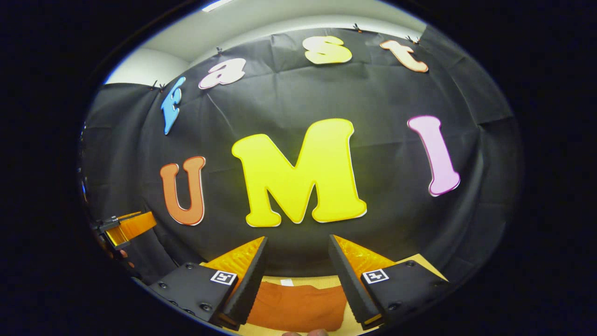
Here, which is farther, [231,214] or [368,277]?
[231,214]

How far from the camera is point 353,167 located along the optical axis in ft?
1.246

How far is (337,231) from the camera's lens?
38.3cm

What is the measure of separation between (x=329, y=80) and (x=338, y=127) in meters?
0.226

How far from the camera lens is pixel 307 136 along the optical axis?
15.76 inches

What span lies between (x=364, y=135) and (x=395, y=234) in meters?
0.372

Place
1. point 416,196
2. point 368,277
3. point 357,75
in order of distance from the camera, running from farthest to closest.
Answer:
1. point 357,75
2. point 416,196
3. point 368,277

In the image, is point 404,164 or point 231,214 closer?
point 404,164

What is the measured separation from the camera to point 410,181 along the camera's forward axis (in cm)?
35.7

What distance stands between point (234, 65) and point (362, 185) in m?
0.736

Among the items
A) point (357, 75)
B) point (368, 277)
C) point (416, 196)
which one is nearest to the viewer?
point (368, 277)

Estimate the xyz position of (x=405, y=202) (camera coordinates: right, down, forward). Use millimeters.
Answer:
(317, 105, 358)

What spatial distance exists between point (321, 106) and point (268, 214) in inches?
15.66

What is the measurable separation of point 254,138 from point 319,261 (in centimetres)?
48.6

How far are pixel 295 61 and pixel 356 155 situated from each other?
494 mm

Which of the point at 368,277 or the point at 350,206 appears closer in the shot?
the point at 368,277

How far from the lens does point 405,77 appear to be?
15.03 inches

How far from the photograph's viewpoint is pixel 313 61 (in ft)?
1.448

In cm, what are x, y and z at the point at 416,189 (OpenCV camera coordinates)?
(36.0, 6.0, 35.4)

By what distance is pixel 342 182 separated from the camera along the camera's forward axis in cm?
38.3

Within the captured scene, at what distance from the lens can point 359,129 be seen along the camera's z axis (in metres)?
0.388

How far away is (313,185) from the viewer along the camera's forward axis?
391 mm

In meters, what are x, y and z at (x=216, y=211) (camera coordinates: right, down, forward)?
(-0.277, 0.150, 0.426)
